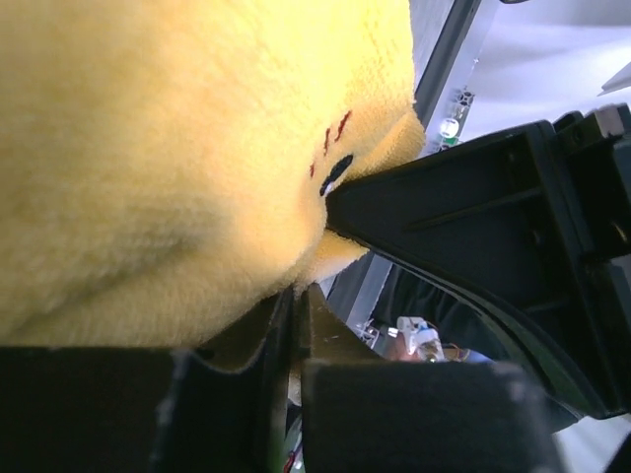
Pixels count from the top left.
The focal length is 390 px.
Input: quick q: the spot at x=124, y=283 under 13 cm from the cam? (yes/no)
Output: Yes
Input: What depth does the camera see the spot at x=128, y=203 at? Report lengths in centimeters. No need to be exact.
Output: 6 cm
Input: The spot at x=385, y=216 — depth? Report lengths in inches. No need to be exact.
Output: 6 in
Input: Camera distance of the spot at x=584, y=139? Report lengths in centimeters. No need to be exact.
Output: 12 cm
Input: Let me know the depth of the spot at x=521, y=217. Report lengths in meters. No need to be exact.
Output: 0.14 m
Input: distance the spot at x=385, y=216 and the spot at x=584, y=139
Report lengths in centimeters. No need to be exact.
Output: 7 cm
